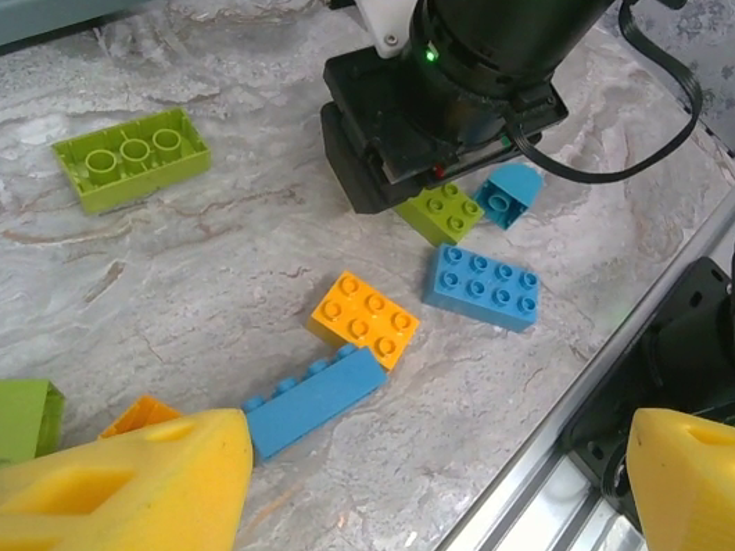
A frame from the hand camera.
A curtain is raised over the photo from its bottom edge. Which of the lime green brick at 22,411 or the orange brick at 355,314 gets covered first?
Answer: the lime green brick
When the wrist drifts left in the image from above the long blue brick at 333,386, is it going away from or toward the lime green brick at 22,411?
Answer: toward
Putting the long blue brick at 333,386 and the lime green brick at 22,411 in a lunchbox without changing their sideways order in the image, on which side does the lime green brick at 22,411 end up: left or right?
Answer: left
